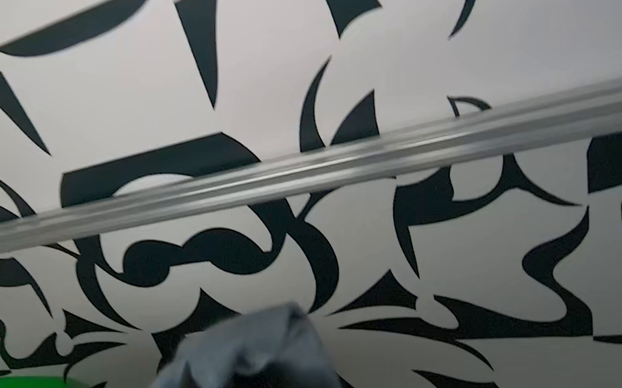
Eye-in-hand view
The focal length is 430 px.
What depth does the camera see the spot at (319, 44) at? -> 39.5 cm
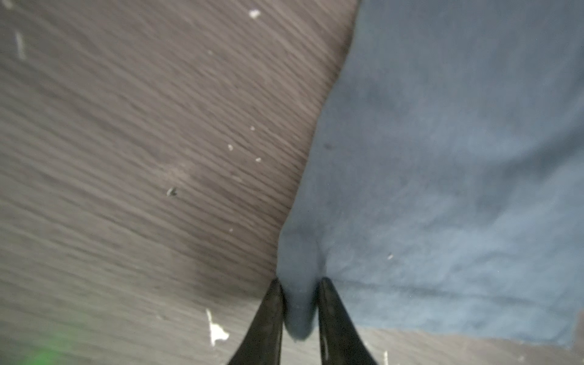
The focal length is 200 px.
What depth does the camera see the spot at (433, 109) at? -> 7.3 cm
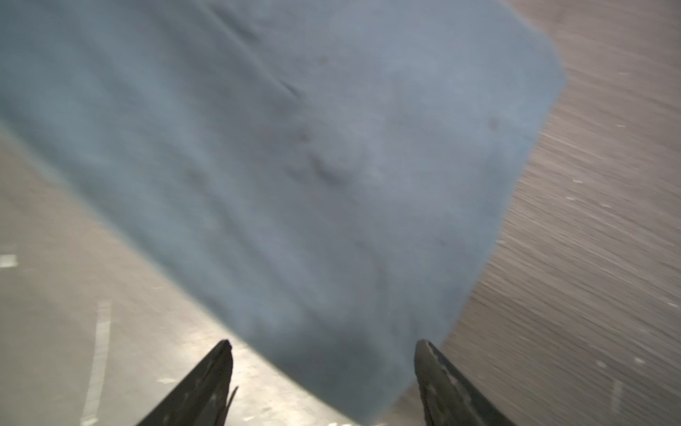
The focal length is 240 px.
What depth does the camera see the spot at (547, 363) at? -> 14.1 cm
